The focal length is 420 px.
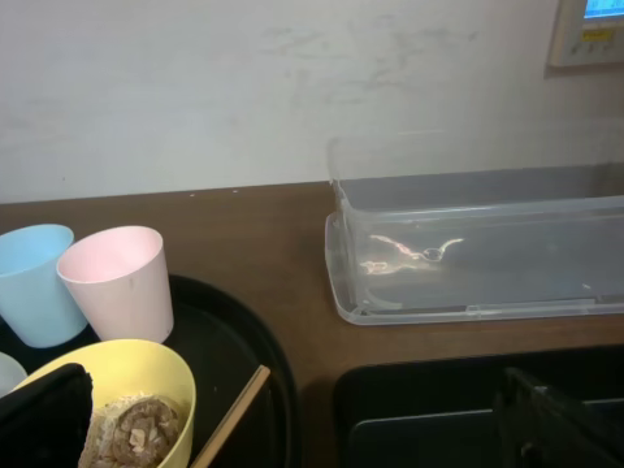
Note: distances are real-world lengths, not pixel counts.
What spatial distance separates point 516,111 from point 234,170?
16.05 inches

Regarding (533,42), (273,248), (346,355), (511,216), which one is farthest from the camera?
(533,42)

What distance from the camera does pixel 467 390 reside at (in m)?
0.265

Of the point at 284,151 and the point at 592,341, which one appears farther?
the point at 284,151

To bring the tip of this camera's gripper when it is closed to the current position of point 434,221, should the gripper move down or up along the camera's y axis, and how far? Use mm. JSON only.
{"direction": "up", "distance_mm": 43}

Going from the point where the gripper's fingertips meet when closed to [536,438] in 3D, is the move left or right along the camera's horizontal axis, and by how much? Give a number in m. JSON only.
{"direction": "right", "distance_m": 0.047}

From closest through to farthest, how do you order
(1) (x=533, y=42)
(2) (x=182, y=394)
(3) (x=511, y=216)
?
(2) (x=182, y=394) < (3) (x=511, y=216) < (1) (x=533, y=42)

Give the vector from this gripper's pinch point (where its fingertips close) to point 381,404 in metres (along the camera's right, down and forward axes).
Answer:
(0.048, 0.072, 0.170)

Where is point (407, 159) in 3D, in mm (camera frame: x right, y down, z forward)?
(139, -109, 626)

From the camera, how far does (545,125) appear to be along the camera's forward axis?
0.608 metres

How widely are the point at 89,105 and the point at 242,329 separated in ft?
1.393

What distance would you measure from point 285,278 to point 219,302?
7.8 cm

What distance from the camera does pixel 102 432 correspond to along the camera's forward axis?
0.248 m

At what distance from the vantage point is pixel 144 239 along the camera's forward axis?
32.9cm

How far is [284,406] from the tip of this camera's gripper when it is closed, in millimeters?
191

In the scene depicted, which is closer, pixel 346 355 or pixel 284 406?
pixel 284 406

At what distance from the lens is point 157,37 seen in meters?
0.529

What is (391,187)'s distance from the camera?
591 millimetres

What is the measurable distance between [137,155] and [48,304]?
33.4 centimetres

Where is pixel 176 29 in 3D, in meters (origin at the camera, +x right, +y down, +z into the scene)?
(-0.173, -0.261, 0.526)

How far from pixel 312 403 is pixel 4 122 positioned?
0.586 meters

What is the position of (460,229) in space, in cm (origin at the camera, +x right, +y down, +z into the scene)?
(10.6, -0.3, 30.6)

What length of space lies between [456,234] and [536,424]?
241mm

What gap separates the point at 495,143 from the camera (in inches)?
24.38

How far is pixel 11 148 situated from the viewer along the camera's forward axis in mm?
587

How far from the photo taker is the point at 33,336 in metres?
0.331

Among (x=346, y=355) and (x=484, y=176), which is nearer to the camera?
(x=346, y=355)
